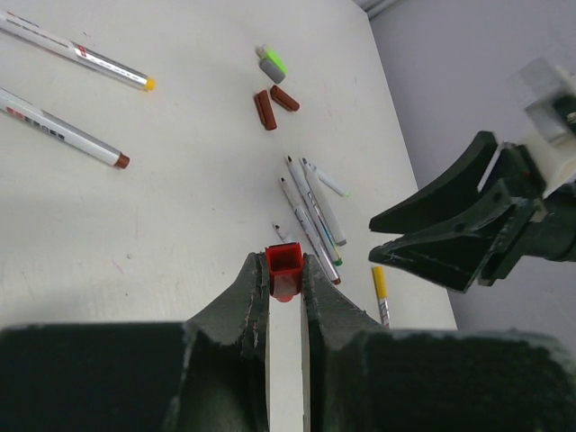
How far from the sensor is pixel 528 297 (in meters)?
0.643

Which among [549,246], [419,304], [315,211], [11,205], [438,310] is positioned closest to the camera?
[11,205]

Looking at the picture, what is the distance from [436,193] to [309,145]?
18.2 cm

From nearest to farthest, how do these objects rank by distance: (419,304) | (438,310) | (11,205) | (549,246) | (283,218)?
(11,205) → (549,246) → (283,218) → (419,304) → (438,310)

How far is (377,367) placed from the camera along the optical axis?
39 millimetres

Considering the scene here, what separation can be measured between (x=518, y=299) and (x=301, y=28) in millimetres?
609

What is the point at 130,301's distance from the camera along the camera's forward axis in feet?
0.719

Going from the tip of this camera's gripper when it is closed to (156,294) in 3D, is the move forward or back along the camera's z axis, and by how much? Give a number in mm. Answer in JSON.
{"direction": "forward", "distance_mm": 84}

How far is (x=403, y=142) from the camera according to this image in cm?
71.3

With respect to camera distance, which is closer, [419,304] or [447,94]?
[419,304]

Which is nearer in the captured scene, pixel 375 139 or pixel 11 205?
pixel 11 205

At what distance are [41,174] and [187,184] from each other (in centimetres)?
9.9

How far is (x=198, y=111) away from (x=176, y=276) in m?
0.145

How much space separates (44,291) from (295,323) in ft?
0.679

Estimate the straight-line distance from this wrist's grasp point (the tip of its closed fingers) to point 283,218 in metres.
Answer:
0.208

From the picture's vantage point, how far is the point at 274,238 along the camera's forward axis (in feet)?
1.108

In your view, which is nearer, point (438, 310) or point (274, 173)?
point (274, 173)

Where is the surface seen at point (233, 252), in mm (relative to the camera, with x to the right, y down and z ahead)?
(-46, 27, 294)

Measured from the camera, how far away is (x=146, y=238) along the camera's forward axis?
23.8 centimetres

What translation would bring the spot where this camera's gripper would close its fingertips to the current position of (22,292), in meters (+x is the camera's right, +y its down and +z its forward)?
(-0.136, 0.019, 0.029)

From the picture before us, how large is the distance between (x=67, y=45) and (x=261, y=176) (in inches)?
7.19

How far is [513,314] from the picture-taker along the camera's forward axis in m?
0.659

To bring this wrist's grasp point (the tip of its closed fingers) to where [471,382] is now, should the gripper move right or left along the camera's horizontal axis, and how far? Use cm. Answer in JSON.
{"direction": "right", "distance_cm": 1.6}

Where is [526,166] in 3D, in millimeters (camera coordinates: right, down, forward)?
(163, -37, 239)

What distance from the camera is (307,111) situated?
1.472ft

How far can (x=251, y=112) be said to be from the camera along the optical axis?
0.360 m

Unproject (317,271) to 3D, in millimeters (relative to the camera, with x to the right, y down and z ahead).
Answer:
(10, 18, 120)
